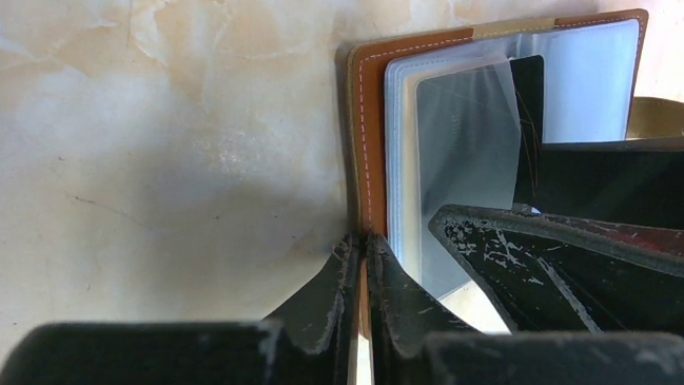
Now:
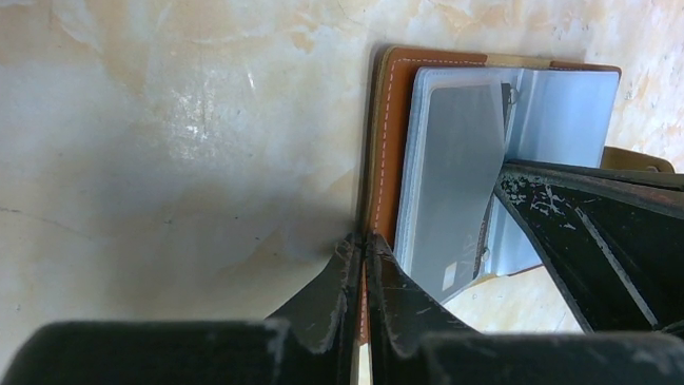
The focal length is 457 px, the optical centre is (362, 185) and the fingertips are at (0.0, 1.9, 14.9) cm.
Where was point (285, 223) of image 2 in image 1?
[319, 223]
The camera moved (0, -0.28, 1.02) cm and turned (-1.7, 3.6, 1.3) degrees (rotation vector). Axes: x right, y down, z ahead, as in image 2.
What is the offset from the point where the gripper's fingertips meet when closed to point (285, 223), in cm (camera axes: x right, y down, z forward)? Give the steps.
Match in image 1: (319, 223)
Lens distortion: small
Without the rotation = (319, 223) rotated by (1.7, -3.6, -1.3) degrees = (291, 211)
Shift in y = 211 − 223 = -12 px
Pixels from centre = 211 − 185 = 26 px
Depth = (focal length × move down − pixels from centre × move ahead) / shift = (457 × (-0.28) − 26 × 1.02) / (-12) = (-127.96 − 26.52) / (-12) = -154.48 / (-12) = 12.9 cm
Right of the camera = (x − centre x) × depth / focal length = (285 − 362) × 12.9 / 457 = -2.2 cm
Down from the camera = (y − centre y) × depth / focal length = (223 − 185) × 12.9 / 457 = 1.1 cm
From the fingertips = (right, down, depth) − fingertips = (-2.2, 1.1, 12.9) − (0.0, 1.9, 14.9) = (-2.2, -0.8, -2.0) cm
Between the fingers? no
